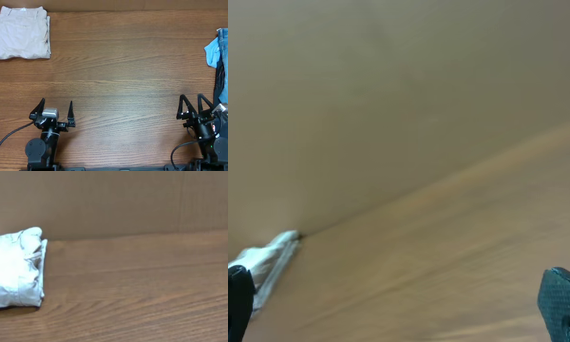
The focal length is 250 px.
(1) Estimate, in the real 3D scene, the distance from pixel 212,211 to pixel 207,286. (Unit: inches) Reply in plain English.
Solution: It comes to 10.5 inches.
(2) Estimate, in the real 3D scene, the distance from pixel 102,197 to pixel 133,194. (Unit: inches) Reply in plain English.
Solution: It comes to 2.8 inches.
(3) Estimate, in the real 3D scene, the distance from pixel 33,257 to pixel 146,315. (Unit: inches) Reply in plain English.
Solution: It comes to 7.9 inches.
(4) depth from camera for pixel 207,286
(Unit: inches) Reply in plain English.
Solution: 16.8 inches, roughly.
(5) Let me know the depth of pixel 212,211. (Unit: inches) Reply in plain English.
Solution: About 24.5 inches from the camera.
